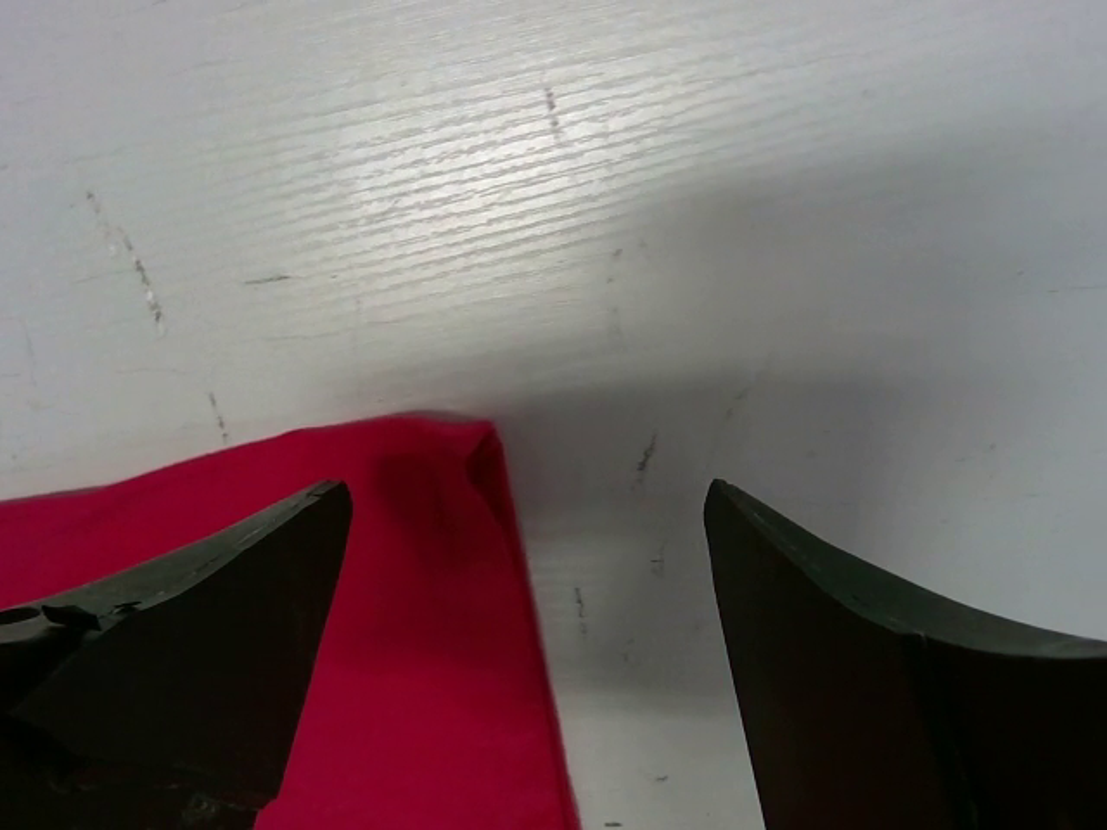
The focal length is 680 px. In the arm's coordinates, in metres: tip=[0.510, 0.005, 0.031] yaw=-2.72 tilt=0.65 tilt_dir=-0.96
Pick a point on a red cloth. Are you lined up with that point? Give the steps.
Red cloth: pixel (428, 725)
Going straight down, the gripper lands at: (536, 479)
Error right in the image ≈ -0.030 m
Error up in the image ≈ -0.075 m
Image right, in the arm's axes = (cos(yaw), sin(yaw)) = (cos(-2.72), sin(-2.72)) = (-0.912, -0.409)
Image up, in the arm's axes = (-sin(yaw), cos(yaw)) = (0.409, -0.912)
Move = error right · image right + error up · image up = -0.030 · (-0.912, -0.409) + (-0.075) · (0.409, -0.912) = (-0.003, 0.081) m
Goal = tip + move = (0.510, 0.005) + (-0.003, 0.081) = (0.507, 0.086) m
Distance to move = √((-0.003)² + 0.081²) = 0.081 m
Lined up (within 0.02 m)? 0.081 ≥ 0.02, so no
